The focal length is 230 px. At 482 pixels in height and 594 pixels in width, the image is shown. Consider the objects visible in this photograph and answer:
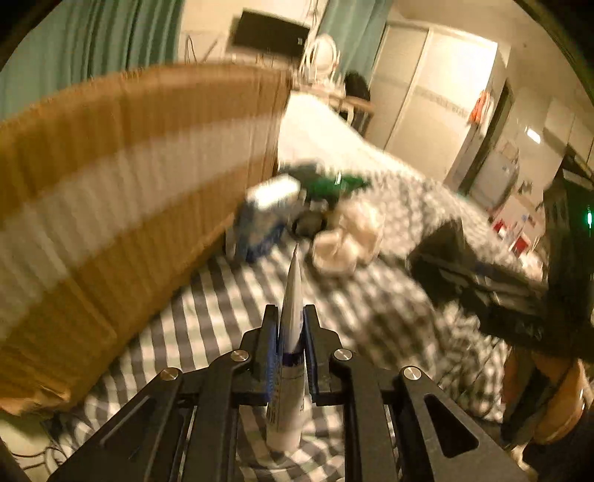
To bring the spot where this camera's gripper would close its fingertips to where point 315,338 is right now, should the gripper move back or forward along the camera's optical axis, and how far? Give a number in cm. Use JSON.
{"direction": "back", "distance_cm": 4.2}

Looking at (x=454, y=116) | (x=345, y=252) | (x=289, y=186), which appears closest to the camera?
(x=289, y=186)

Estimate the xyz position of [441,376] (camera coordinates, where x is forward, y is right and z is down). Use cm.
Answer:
(14.7, 13.6, 11.0)

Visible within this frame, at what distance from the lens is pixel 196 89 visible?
0.232 feet

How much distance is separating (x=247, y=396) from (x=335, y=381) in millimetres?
29

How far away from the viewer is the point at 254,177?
0.16 metres

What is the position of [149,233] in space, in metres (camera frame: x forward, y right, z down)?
(0.086, -0.060, -0.008)

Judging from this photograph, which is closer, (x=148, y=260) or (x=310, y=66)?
(x=148, y=260)

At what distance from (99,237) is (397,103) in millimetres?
2707

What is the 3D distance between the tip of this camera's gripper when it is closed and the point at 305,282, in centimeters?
7.4

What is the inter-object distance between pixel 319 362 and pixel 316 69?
2571mm

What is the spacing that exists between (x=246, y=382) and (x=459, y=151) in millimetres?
2286

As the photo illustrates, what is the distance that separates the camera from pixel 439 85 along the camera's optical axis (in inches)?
53.62

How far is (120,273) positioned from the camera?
77 millimetres

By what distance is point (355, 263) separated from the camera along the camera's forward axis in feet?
0.70

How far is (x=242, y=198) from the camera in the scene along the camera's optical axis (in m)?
0.16

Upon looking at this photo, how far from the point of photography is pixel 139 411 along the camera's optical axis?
46 millimetres

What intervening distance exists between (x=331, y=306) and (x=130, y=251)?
158 millimetres

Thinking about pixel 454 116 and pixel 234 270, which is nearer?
pixel 234 270

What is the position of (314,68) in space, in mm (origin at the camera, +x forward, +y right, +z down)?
(1750, 268, -1879)

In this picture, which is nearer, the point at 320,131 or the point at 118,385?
the point at 118,385

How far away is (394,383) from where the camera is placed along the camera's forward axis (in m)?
0.06

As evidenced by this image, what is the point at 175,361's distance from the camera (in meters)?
0.13

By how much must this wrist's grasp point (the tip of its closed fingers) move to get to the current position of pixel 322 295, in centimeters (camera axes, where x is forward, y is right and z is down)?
(6.6, 3.0, 0.3)

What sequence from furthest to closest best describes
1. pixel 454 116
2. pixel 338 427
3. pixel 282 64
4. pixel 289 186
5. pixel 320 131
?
pixel 282 64
pixel 454 116
pixel 320 131
pixel 289 186
pixel 338 427

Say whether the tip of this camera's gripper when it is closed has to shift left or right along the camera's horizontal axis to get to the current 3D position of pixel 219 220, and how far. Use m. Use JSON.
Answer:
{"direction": "left", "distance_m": 0.044}

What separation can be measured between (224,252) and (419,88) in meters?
2.54
